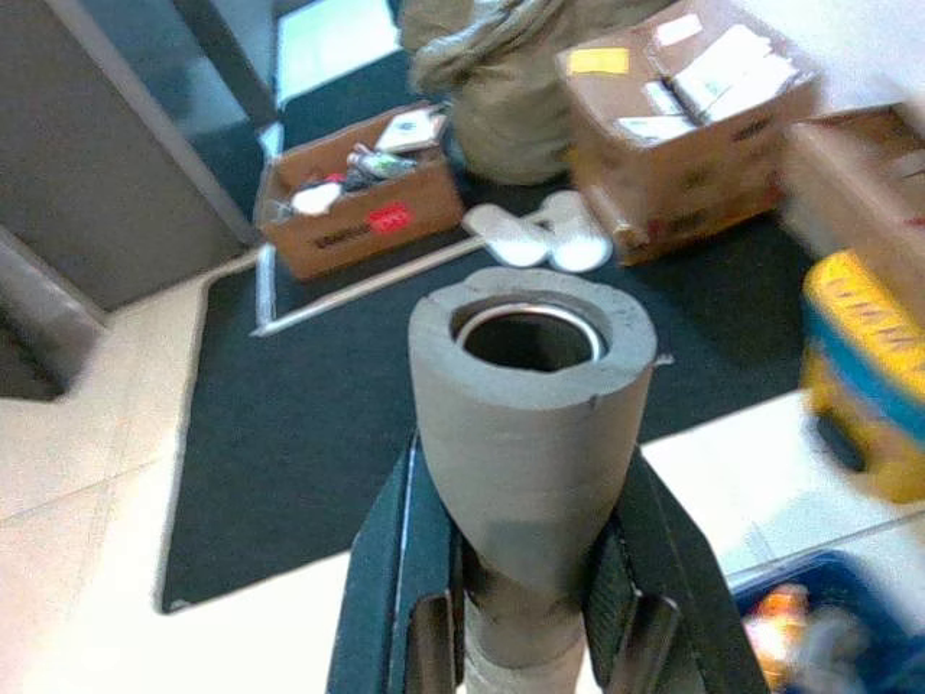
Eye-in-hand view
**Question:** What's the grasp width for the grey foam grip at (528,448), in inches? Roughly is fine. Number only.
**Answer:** 1

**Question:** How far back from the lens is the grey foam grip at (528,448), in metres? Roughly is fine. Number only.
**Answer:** 0.06

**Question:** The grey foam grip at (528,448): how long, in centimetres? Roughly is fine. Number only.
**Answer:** 4

